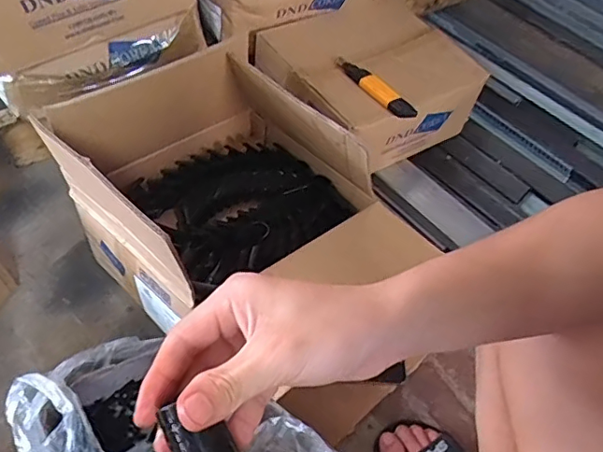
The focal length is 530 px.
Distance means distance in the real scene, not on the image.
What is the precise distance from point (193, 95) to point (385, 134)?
31.7 cm

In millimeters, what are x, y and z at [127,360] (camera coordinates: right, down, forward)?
(-242, 187, 748)

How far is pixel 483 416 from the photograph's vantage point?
0.515 m

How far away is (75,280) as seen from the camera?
2.868ft

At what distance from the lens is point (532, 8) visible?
1550mm

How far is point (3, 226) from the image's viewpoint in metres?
0.971

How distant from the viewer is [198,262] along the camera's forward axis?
71.7 cm

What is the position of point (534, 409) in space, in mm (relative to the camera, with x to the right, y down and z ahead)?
(176, 139, 402)

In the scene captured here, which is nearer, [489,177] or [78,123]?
[78,123]

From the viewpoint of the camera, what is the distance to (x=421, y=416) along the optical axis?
0.782 metres

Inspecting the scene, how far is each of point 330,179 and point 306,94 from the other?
15.2cm

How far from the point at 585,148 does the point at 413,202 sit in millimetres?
405

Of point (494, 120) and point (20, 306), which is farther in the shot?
point (494, 120)

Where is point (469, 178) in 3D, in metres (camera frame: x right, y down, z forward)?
(0.321, -0.090, 1.013)

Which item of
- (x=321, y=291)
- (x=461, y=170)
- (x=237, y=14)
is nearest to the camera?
(x=321, y=291)

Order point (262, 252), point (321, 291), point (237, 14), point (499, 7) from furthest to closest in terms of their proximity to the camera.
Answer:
point (499, 7), point (237, 14), point (262, 252), point (321, 291)

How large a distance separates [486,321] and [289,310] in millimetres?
127

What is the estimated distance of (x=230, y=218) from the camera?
2.514 feet

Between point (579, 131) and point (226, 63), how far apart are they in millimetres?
741

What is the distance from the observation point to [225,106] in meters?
0.849

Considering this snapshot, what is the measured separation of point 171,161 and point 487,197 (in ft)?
1.868

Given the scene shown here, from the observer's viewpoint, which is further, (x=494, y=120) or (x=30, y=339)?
(x=494, y=120)

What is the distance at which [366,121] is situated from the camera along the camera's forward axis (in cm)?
85.1
